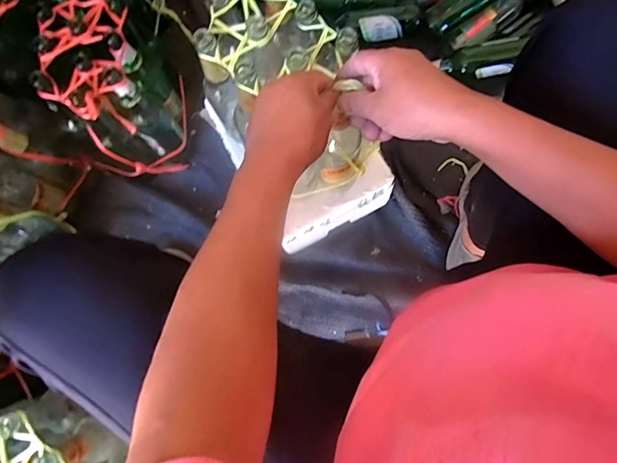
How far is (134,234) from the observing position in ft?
2.917

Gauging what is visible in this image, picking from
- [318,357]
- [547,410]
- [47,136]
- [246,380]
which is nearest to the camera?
[547,410]

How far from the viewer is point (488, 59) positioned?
2.879 ft

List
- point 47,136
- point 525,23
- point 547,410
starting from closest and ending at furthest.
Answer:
point 547,410, point 47,136, point 525,23

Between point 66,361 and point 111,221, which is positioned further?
point 111,221

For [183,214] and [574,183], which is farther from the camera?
[183,214]

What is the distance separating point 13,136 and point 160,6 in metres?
0.418

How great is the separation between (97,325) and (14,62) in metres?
0.688

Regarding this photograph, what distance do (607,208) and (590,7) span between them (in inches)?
8.69

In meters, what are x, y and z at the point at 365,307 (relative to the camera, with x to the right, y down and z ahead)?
(0.109, 0.146, 0.833)

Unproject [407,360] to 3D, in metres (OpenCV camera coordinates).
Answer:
(0.073, 0.095, 0.320)

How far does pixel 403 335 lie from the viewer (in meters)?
0.357

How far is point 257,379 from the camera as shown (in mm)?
307

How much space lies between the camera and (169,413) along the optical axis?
265 mm

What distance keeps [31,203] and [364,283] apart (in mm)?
620

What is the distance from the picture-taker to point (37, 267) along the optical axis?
13.01 inches

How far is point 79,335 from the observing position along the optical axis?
1.088 ft

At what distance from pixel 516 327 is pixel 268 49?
0.510 meters

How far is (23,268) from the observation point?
0.326 m

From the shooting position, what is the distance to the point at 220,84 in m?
0.603

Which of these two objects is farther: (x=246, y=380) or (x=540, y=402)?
(x=246, y=380)

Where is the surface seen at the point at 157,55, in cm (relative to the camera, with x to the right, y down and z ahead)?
(-28.6, -33.6, 82.9)

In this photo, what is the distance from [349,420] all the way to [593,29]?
436 mm
